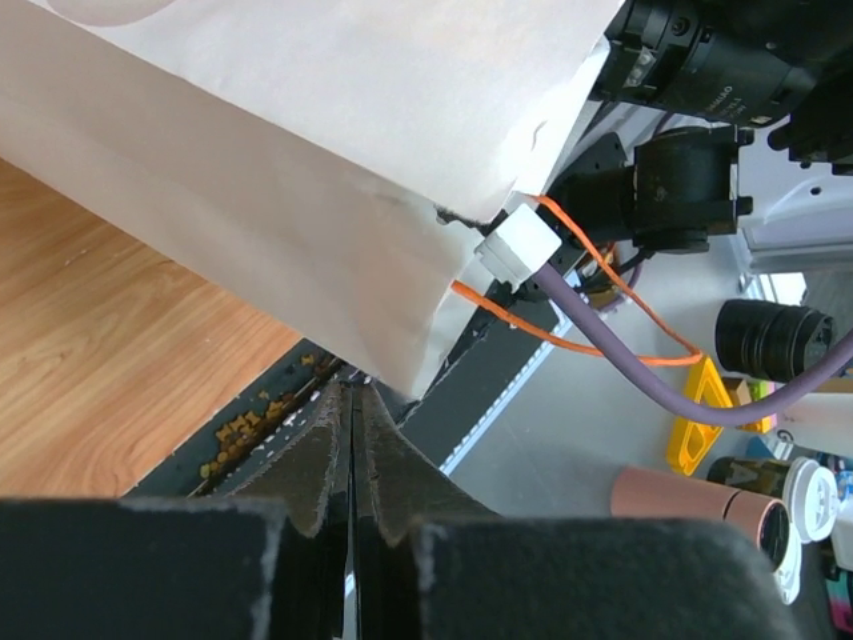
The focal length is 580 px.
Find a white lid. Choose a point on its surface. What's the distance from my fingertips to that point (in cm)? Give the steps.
Where the fingertips would meet: pixel (353, 393), depth ≈ 14.9 cm
White lid: pixel (812, 486), depth ≈ 60.2 cm
Ahead = object depth - fingertip depth = 60.2 - 14.9 = 45.3 cm
Right of the fingertips ≈ 48.2 cm
Down from the fingertips ≈ 15.2 cm
Total distance = √(ahead² + right² + down²) = √(45.3² + 48.2² + 15.2²) = 67.9 cm
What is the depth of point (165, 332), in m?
0.330
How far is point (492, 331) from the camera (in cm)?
47.3
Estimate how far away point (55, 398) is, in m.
0.298
